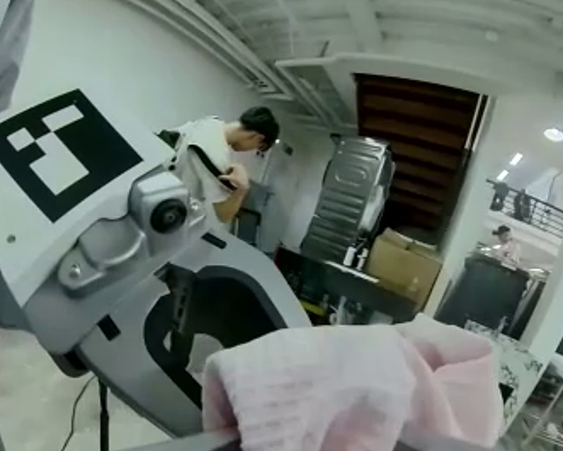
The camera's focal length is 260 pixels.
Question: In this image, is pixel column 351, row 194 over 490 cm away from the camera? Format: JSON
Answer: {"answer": false}

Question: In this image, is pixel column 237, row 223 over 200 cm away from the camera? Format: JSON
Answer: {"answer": true}

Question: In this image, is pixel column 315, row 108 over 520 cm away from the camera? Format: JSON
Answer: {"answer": false}

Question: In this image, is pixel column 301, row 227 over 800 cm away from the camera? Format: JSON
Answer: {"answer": false}

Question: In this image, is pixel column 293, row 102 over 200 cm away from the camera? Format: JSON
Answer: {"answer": true}

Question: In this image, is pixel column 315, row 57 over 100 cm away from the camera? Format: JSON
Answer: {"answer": true}

